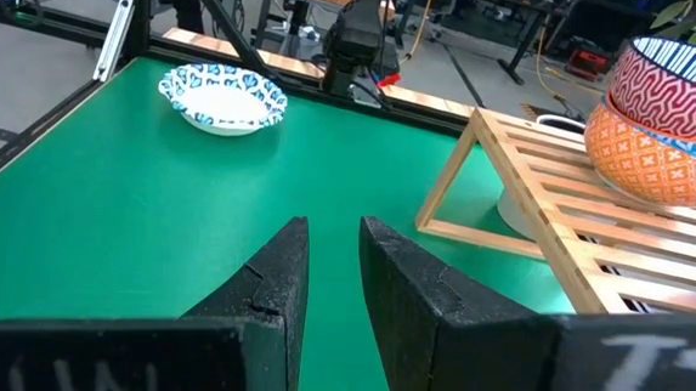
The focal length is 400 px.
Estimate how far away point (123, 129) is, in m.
0.512
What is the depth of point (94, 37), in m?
0.683
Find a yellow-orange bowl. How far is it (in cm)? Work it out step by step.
Location: (649, 170)
Edges: (624, 192), (656, 138)
Size in the image = √((656 − 624)² + (192 − 138)²) = 63 px
Real size ≈ 4.9 cm
Depth = focal length × real size / size in the image = 400 × 4.9 / 63 = 31.1 cm
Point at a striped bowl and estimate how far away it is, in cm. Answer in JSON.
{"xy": [654, 79], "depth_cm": 28.3}
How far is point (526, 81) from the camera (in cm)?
404.8
